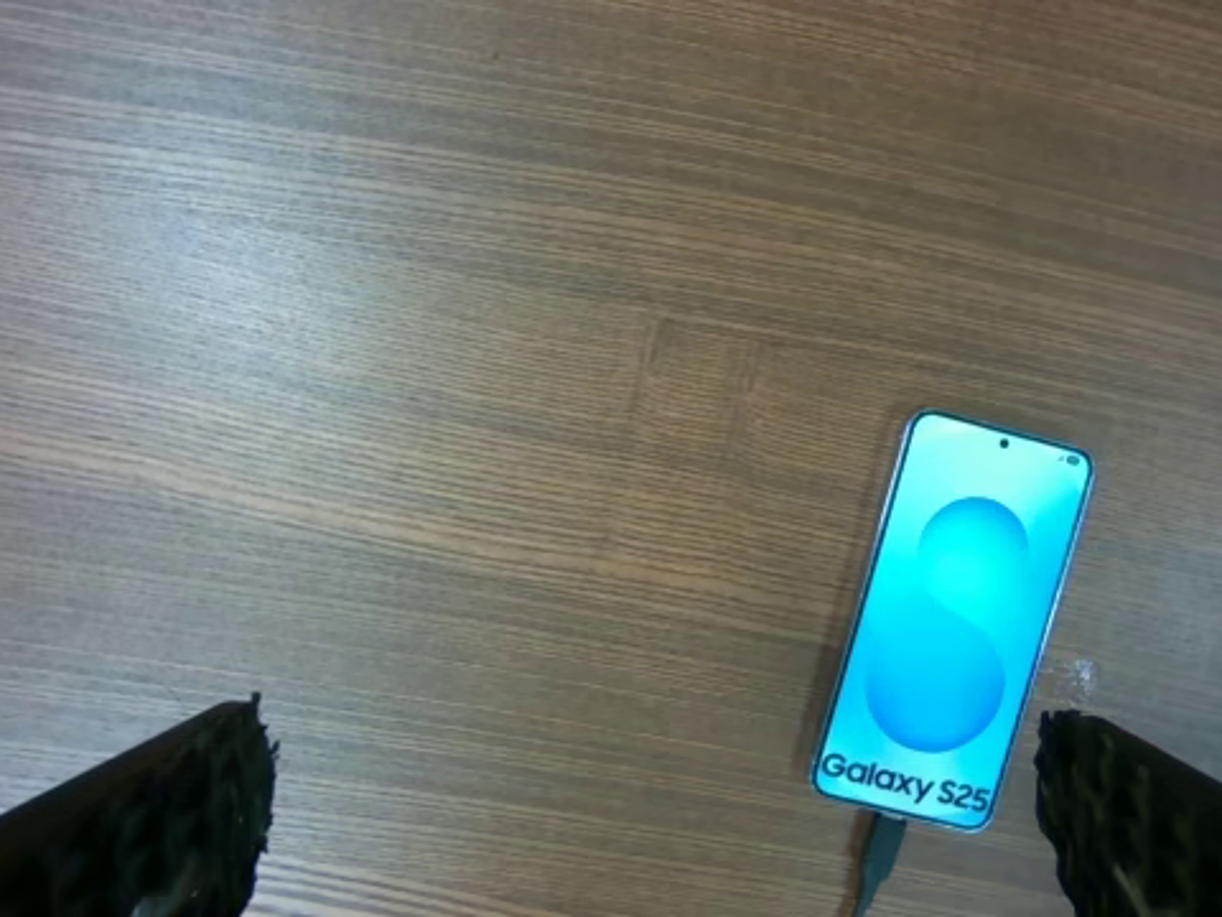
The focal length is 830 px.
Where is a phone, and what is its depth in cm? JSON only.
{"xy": [989, 485], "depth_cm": 29.7}
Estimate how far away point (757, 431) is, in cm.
30.0
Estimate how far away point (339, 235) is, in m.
0.29
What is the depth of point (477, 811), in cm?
30.4
